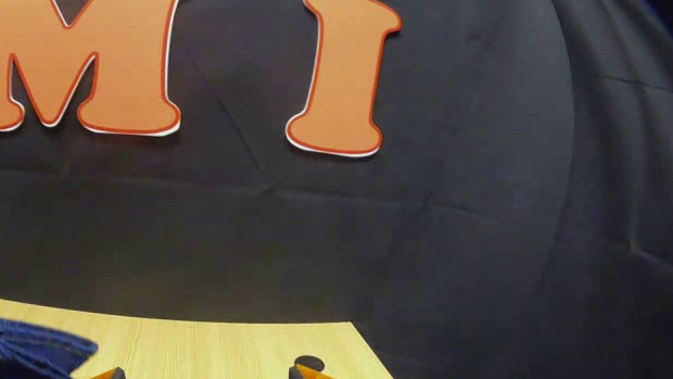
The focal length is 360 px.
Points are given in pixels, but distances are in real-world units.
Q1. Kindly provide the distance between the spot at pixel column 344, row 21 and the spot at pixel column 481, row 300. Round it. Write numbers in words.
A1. Sixty-seven centimetres.

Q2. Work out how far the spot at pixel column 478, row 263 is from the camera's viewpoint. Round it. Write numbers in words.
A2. Seventy-three centimetres.

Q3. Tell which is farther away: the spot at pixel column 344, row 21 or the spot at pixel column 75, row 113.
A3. The spot at pixel column 344, row 21.

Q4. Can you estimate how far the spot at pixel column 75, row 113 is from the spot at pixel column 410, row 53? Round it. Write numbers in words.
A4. Sixty centimetres.

